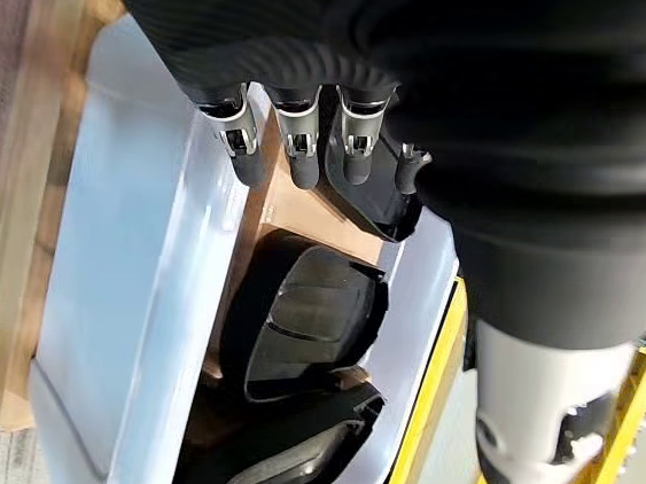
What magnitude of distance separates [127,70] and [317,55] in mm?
283

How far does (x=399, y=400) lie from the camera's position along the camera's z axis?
0.507 meters

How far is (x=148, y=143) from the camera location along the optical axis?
26.5 cm

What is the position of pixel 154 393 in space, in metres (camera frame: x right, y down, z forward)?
(-0.080, 0.072, 0.167)

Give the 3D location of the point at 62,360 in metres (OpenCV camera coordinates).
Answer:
(-0.237, 0.108, 0.324)

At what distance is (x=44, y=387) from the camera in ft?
1.132

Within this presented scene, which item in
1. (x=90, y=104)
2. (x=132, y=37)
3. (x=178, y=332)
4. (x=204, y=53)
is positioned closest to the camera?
(x=204, y=53)

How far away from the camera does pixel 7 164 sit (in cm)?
41.2

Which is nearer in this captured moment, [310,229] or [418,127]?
[418,127]

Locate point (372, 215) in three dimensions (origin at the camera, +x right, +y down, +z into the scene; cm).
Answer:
(5.7, -3.1, 41.3)

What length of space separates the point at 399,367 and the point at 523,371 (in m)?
0.487

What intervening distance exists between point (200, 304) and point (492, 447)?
0.435 feet

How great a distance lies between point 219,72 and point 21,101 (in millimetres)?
455

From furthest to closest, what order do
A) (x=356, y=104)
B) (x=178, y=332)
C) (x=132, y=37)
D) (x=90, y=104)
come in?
(x=90, y=104) > (x=132, y=37) > (x=178, y=332) > (x=356, y=104)

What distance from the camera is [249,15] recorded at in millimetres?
70

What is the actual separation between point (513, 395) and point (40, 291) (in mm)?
444

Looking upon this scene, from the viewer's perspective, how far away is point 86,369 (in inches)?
11.44

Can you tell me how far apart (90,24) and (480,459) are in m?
0.446

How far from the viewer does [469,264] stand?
63 millimetres

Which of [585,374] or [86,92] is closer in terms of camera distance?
[585,374]

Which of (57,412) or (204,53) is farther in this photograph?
(57,412)

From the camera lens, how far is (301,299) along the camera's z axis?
1.132ft

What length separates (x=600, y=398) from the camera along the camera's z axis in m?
0.059
